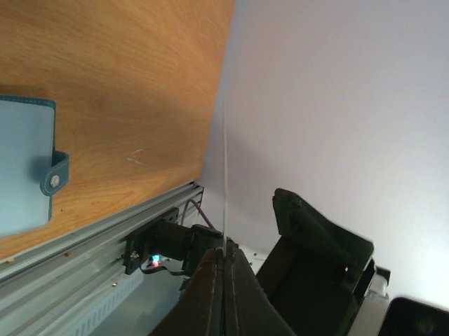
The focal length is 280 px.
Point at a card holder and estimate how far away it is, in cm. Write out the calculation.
Position in the image: (33, 168)
Endpoints: (34, 98), (34, 227)
Apparent span = 227 − 98 = 129 px
True span ≈ 9.8 cm
Depth = focal length × true span / apparent span = 280 × 9.8 / 129 = 21.3 cm
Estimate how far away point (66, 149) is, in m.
0.26
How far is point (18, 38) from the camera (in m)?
0.20
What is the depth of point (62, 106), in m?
0.25
